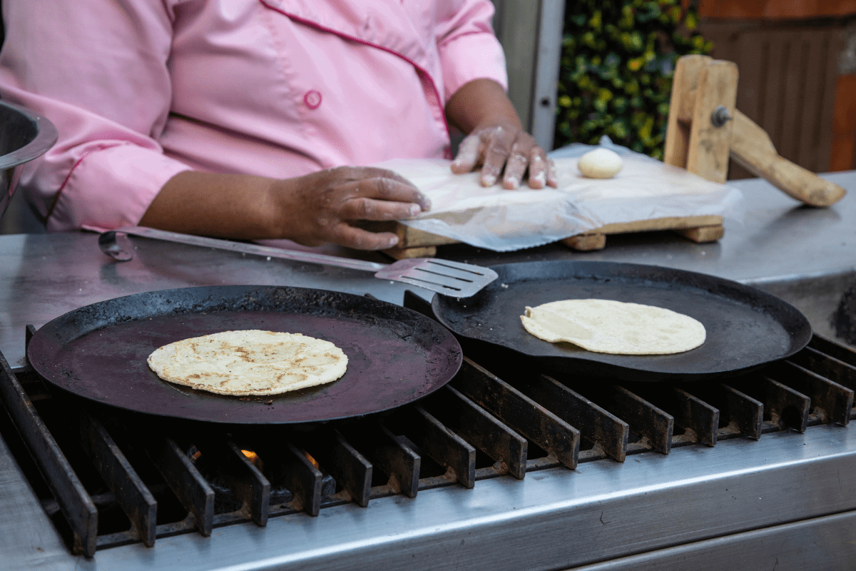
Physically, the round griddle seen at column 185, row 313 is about 302 mm in length.
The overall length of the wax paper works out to 327 mm.
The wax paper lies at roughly 1173 mm from the camera.
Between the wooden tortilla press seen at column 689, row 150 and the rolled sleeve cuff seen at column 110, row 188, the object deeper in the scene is the wooden tortilla press.
